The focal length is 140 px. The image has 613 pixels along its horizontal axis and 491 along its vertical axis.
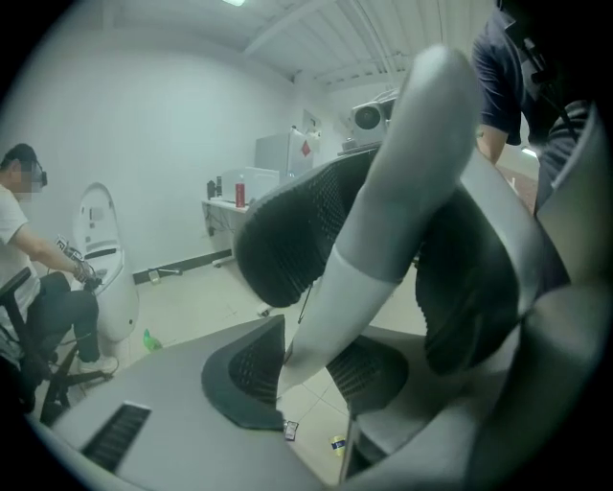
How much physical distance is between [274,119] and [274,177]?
1.32 meters

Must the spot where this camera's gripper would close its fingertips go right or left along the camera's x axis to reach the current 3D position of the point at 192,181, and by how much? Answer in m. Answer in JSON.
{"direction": "left", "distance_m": 1.111}

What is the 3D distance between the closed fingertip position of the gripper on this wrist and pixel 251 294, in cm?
125.7

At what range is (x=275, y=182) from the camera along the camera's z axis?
1.06 meters

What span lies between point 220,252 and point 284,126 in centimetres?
196.7

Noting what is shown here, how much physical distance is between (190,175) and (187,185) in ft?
0.36

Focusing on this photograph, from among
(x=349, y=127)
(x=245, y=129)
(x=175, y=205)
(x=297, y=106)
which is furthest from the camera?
(x=349, y=127)

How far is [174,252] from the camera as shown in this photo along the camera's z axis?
124.2 cm

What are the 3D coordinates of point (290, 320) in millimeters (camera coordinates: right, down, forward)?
(-78, 583, 970)

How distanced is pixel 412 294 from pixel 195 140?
2.84 metres

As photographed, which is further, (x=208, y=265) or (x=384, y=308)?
(x=208, y=265)

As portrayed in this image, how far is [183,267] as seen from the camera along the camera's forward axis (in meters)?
1.34

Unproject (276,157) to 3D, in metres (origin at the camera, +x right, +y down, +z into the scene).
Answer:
(-0.270, -0.895, 1.426)

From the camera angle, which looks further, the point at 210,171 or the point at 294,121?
the point at 294,121

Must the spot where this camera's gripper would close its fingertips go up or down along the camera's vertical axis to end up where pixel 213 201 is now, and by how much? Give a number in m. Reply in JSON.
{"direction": "up", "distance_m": 0.403}

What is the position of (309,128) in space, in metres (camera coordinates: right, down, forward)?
(0.133, -1.759, 1.945)

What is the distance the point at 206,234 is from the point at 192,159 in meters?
0.81

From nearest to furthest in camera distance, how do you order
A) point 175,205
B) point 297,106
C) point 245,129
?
point 175,205
point 245,129
point 297,106

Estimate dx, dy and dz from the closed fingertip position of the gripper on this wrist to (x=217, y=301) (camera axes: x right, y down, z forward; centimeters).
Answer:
(-70.4, 45.6, 94.8)

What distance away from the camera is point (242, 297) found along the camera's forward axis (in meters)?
1.15

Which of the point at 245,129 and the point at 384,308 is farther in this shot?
the point at 245,129

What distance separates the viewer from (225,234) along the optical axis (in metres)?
1.65

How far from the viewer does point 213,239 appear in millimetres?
1544

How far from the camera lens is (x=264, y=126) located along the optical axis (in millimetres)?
1557

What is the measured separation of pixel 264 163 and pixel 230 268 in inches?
50.17

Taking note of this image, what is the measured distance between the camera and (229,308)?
1.01m

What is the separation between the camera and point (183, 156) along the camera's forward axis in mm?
1050
